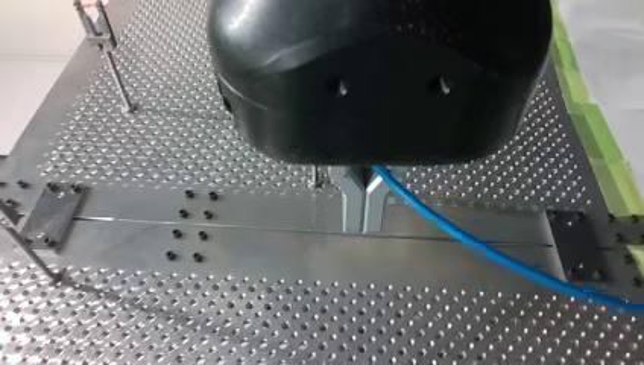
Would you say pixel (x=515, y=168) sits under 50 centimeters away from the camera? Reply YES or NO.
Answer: NO
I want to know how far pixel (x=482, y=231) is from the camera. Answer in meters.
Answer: 0.562 meters
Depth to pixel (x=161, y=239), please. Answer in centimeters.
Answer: 54.3 centimeters
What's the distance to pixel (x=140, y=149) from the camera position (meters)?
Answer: 0.633 meters
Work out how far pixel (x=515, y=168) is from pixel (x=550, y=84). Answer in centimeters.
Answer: 20.8 centimeters
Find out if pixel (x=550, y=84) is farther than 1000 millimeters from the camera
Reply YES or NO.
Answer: NO
